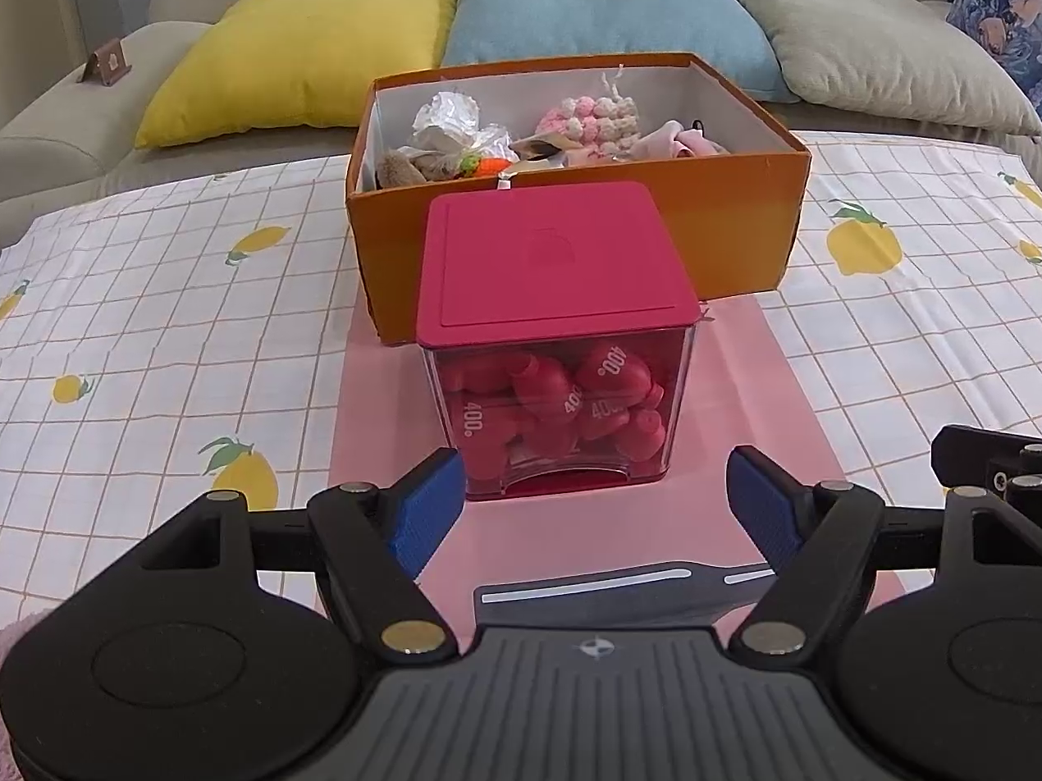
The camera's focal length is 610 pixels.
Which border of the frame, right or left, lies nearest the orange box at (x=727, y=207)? right
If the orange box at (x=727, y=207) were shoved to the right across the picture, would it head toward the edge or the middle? the edge
